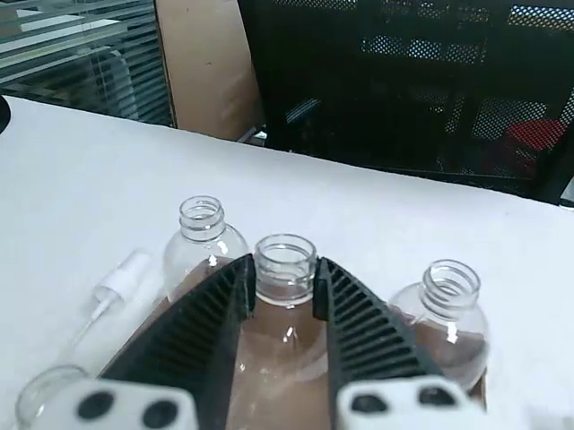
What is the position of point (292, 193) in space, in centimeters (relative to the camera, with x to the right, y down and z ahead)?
(-0.1, -2.3, 41.5)

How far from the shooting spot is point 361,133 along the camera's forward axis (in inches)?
23.71

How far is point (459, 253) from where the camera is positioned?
348 millimetres

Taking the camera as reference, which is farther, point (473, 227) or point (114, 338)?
point (473, 227)

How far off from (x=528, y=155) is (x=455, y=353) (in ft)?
1.630

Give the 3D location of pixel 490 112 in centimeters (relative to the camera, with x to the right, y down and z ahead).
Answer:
(26.2, -13.8, 54.2)

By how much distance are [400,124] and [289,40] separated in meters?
0.193

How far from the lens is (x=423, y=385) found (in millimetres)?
77

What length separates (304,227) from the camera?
36.8 centimetres

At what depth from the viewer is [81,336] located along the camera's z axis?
25.9cm

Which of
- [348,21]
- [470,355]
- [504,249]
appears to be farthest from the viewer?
[348,21]

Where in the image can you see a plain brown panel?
(207, 67)

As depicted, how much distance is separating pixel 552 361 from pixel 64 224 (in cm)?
38.7

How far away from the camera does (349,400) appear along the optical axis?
0.074 meters

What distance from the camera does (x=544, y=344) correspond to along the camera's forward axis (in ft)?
0.898

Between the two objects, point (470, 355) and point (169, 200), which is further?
point (169, 200)

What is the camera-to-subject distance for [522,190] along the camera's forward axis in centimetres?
60.0
